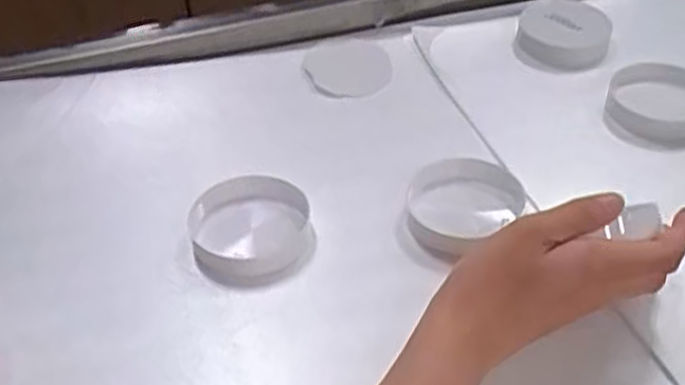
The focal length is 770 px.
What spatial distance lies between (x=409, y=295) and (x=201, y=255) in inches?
5.15

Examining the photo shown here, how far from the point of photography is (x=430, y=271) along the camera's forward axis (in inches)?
18.86

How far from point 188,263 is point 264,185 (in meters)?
0.075

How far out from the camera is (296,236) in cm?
50.5

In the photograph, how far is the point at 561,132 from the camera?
605 millimetres

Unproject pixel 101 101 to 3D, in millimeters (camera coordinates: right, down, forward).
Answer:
(-189, -72, 606)

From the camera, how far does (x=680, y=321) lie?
44.6cm

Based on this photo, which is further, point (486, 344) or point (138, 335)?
point (138, 335)

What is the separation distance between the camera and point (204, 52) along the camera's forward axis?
2.093 feet

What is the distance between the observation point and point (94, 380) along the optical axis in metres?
0.429

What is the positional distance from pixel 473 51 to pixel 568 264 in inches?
11.74

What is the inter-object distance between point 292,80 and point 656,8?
33.2 centimetres

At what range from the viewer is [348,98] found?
2.021 ft

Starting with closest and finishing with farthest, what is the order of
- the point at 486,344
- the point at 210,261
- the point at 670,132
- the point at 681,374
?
the point at 486,344 < the point at 681,374 < the point at 210,261 < the point at 670,132

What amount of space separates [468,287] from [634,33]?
1.323ft

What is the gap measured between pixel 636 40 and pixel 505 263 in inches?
15.23

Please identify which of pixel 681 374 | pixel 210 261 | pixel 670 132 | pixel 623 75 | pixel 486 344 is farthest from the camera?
pixel 623 75

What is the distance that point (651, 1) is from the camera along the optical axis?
69.5 cm

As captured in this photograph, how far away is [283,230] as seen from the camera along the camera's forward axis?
0.505 meters

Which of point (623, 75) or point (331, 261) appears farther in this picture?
point (623, 75)

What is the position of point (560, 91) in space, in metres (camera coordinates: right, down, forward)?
(0.176, -0.082, 0.623)

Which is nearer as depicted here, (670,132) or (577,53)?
(670,132)

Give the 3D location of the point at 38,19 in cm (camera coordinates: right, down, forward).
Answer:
(-58.1, -33.1, 147.6)
